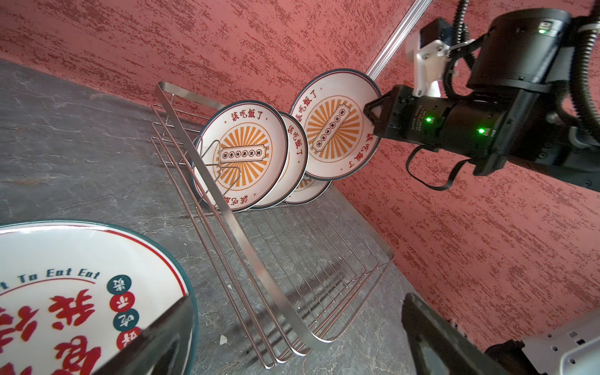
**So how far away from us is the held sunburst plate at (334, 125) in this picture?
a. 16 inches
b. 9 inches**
a. 16 inches

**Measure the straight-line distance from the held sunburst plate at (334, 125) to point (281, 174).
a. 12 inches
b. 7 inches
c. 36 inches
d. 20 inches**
b. 7 inches

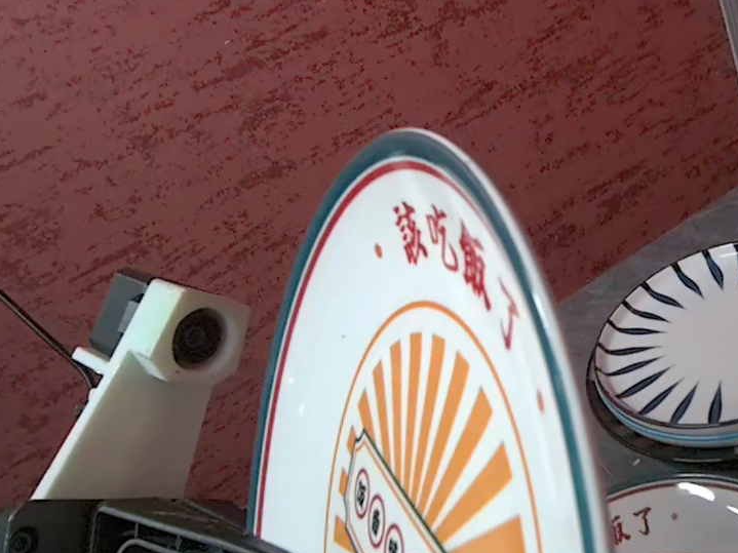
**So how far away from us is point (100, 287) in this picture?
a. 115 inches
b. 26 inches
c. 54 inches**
b. 26 inches

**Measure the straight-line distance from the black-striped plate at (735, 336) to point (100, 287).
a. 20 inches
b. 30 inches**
a. 20 inches

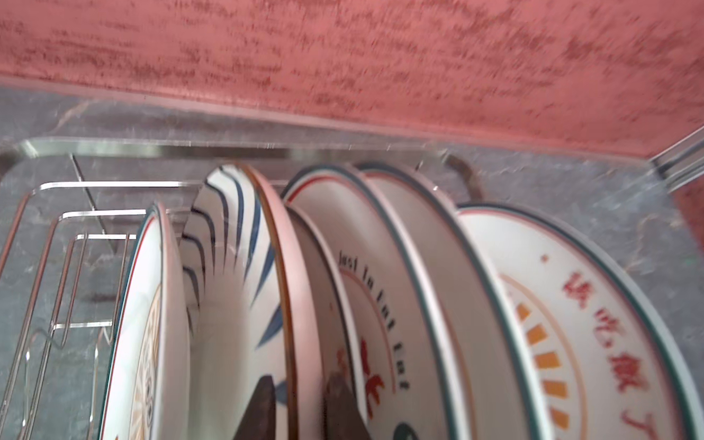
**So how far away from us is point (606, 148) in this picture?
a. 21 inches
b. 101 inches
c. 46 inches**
a. 21 inches

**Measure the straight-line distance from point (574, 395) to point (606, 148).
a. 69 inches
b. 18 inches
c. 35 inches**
b. 18 inches

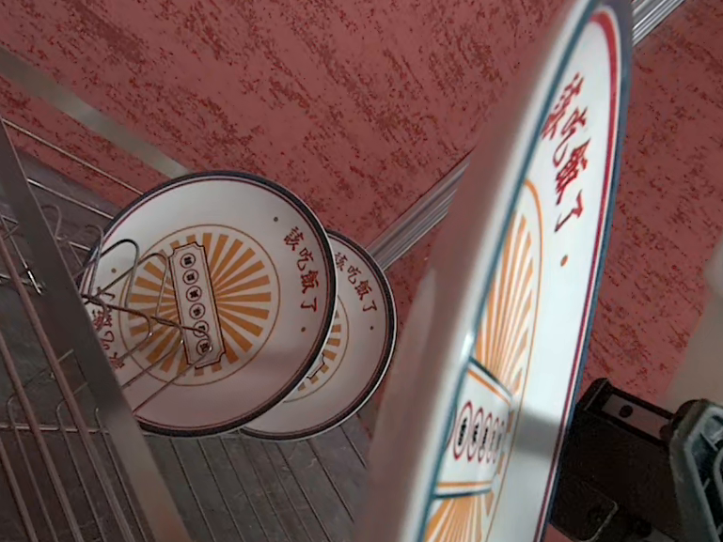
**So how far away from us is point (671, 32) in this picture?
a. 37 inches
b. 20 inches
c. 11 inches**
a. 37 inches

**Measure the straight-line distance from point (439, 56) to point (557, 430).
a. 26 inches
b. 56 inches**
a. 26 inches

